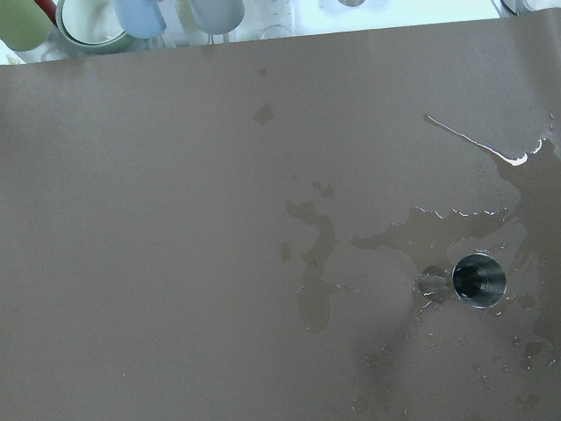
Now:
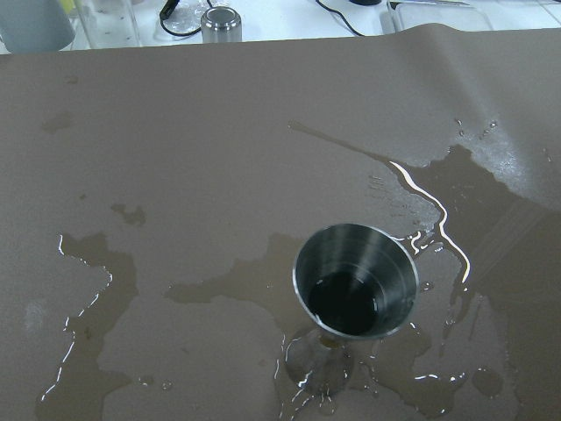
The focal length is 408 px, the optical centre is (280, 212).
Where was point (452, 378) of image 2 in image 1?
[508, 298]
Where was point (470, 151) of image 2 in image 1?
[554, 145]
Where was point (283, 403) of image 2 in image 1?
[417, 304]
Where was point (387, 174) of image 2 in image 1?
[490, 163]
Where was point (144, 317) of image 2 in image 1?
[342, 256]
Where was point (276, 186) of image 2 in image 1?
[414, 171]
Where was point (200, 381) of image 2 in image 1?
[375, 291]
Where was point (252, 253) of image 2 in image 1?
[399, 219]
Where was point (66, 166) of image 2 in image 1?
[277, 151]
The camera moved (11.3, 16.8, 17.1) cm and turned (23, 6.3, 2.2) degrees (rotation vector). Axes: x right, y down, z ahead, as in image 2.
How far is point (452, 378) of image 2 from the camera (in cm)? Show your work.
In image 1: (508, 298)
Lens distortion: small
Without the rotation = (508, 298) rotated by (-23, -6.3, -2.2) degrees = (493, 475)
Shift in y = 475 − 378 = 97 px
Pixels from centre = 475 − 212 = 263 px
Depth = (focal length × move down − pixels from centre × move ahead) ÷ shift = (408 × 16.8 − 263 × 17.1) ÷ 97 = (6854.4 − 4497.3) ÷ 97 = 2357.1 ÷ 97 = 24.3 cm
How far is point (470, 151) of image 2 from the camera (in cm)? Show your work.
In image 1: (554, 145)
Lens distortion: small
Without the rotation = (554, 145) rotated by (-23, -6.3, -2.2) degrees = (496, 301)
Shift in y = 301 − 151 = 150 px
Pixels from centre = 301 − 212 = 89 px
Depth = (focal length × move down − pixels from centre × move ahead) ÷ shift = (408 × 16.8 − 89 × 17.1) ÷ 150 = (6854.4 − 1521.9) ÷ 150 = 5332.5 ÷ 150 = 35.5 cm
